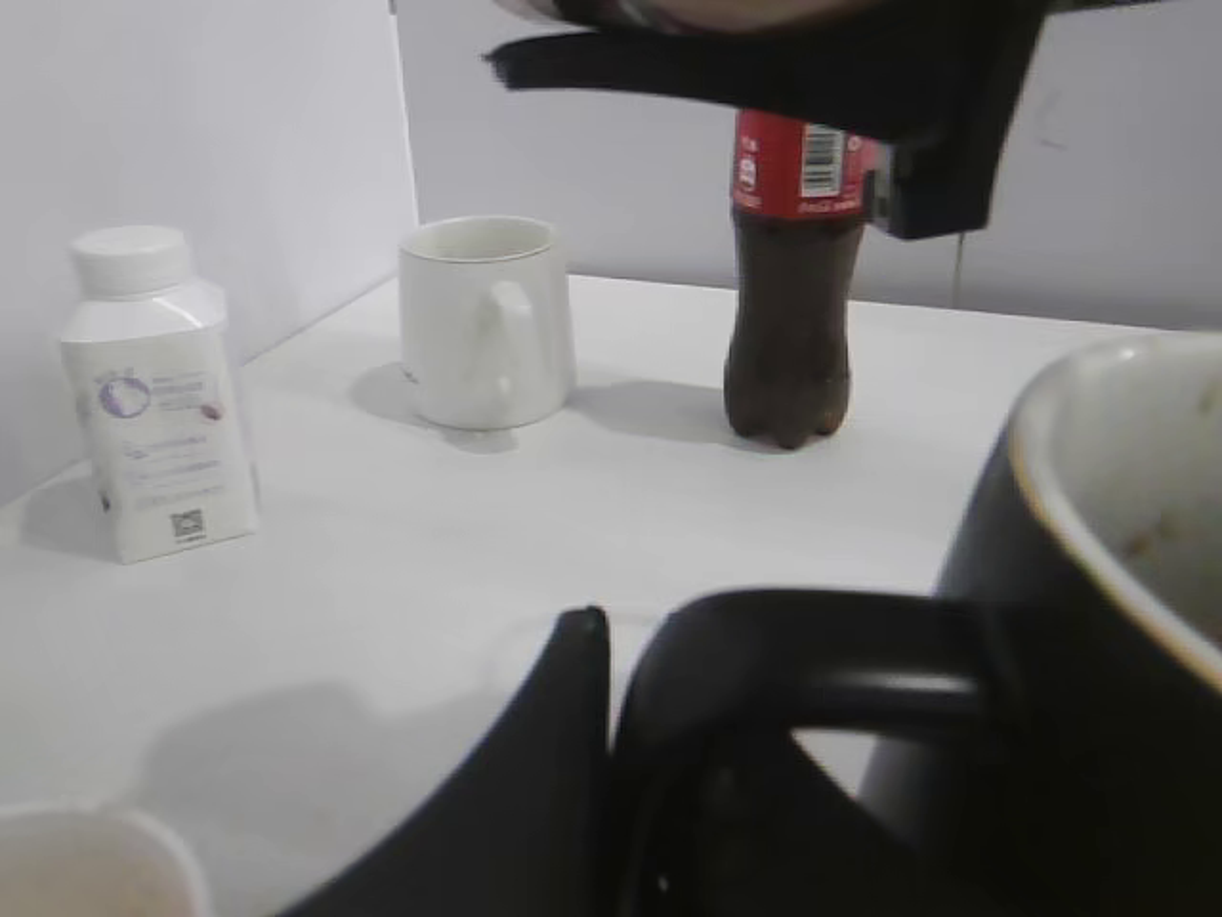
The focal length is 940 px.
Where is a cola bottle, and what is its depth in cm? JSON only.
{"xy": [791, 289], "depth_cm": 42.8}
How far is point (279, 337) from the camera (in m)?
0.598
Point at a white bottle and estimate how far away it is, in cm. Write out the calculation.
Pixel: (157, 419)
Edges: (126, 227), (180, 551)
Span in the image = sqrt((180 - 126)^2 + (551 - 227)^2) = 328 px
Actual span: about 12.9 cm
Distance from the camera = focal length * actual span / span in the image = 940 * 12.9 / 328 = 37.0 cm
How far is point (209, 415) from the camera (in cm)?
36.8
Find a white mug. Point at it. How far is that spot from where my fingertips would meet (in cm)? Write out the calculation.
Where the fingertips would meet: at (632, 703), depth: about 12.0 cm
White mug: at (487, 321), depth: about 44.7 cm
Forward = object depth - fingertip depth = 44.7 - 12.0 = 32.7 cm
Right of the fingertips: about -6.2 cm
Down from the fingertips: about -8.5 cm
Straight-line distance = sqrt(forward^2 + right^2 + down^2) = sqrt(32.7^2 + (-6.2)^2 + (-8.5)^2) = 34.4 cm
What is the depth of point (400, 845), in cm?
7.0
